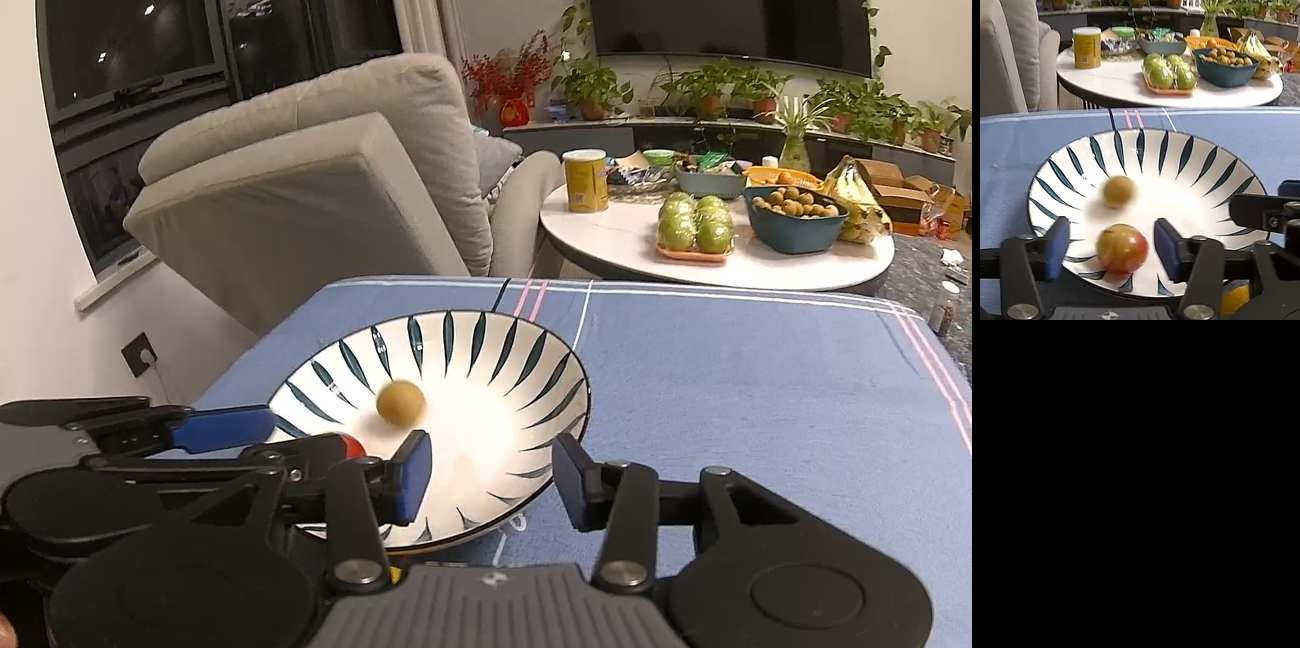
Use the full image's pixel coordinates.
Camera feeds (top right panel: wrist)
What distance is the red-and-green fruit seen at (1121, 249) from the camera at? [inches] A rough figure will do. 7 inches
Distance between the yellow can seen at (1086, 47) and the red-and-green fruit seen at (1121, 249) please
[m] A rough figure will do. 0.79 meters
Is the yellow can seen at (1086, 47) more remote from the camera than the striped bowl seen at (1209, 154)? Yep
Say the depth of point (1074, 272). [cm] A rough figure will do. 16 centimeters
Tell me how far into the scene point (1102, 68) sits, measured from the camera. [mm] 895 millimeters
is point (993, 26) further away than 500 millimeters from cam Nope
